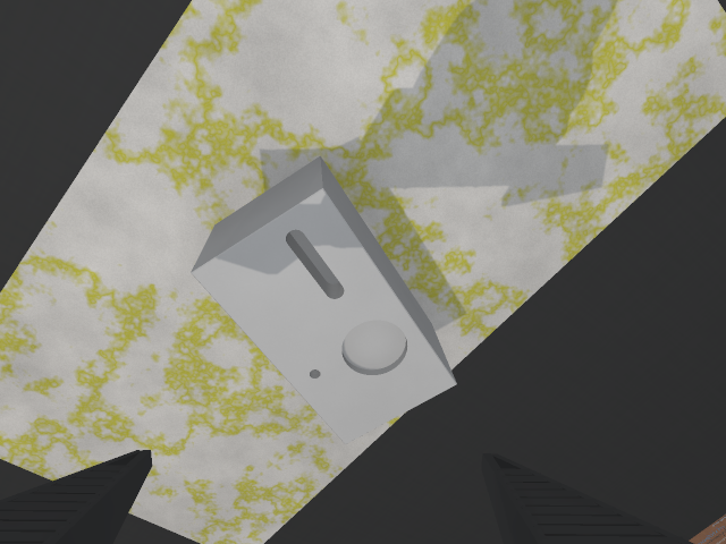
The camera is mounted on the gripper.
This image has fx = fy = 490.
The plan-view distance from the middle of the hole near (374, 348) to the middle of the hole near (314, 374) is 3 cm.
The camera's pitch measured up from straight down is 26 deg.
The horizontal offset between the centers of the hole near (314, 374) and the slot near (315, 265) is 6 cm.
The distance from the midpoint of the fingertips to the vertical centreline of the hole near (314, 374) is 4 cm.
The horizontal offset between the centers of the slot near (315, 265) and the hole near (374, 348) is 5 cm.
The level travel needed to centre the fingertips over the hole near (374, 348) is 4 cm.
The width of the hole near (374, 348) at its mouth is 3 cm.
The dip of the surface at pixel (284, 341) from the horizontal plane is 0 deg.
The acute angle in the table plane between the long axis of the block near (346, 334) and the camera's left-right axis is 58 deg.
